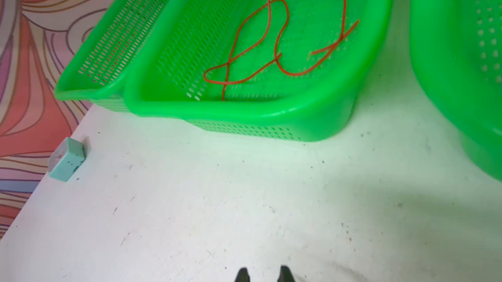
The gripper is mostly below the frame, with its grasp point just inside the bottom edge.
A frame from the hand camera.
> pointing at the perforated green plastic basket located at <239, 113>: required horizontal and vertical move
0.4 inches to the left, 1.5 inches up
